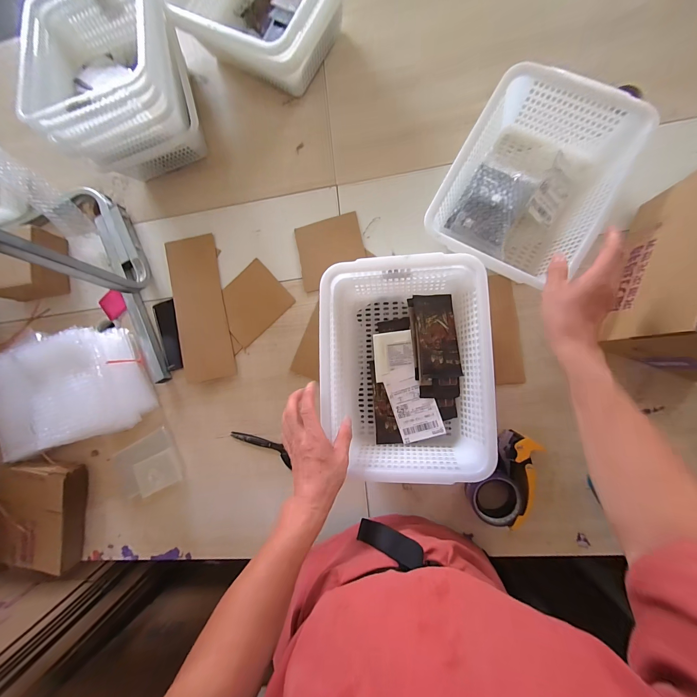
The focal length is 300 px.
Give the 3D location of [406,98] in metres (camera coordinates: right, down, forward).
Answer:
(0.130, -0.562, 0.677)

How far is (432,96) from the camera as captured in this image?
669 mm

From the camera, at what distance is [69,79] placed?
65.3cm

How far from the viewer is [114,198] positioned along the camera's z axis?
767 mm

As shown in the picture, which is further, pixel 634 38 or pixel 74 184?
pixel 74 184

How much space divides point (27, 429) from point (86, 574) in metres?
0.930

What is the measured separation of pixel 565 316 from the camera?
15.02 inches

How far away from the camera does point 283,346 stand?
68.2cm

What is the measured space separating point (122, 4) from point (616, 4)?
105.9cm

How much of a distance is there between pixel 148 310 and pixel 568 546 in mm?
1026

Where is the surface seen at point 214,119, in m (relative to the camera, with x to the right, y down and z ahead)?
(-0.333, -0.570, 0.750)

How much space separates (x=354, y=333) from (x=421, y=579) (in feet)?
1.277

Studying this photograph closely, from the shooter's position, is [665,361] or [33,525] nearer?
[665,361]

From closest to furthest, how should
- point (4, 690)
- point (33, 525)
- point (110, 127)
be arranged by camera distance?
point (110, 127) < point (33, 525) < point (4, 690)

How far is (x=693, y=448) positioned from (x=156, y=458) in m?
1.085

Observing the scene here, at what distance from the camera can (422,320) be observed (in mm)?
535

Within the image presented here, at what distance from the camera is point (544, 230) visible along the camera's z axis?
601mm

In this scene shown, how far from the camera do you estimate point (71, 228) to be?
29.67 inches

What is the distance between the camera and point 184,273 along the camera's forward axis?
69.8cm

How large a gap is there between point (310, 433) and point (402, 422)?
182mm

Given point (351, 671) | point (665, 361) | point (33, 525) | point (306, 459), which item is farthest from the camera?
point (33, 525)

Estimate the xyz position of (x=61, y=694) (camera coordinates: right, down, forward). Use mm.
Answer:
(-838, 1007, 879)

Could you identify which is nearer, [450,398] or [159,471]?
[450,398]
